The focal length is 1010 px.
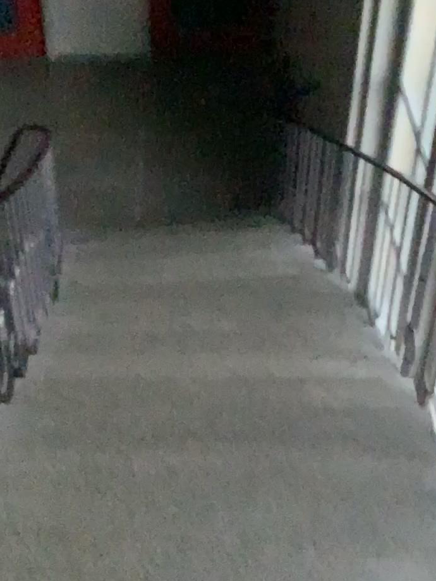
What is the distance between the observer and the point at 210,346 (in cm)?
453

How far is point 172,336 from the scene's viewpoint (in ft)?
15.2

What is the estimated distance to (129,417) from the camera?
12.1 feet

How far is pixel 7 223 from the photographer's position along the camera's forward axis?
13.8ft

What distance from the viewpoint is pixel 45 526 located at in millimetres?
2819

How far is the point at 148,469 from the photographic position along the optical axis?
325 centimetres

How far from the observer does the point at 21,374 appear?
408 cm

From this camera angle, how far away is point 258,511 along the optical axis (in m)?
2.97
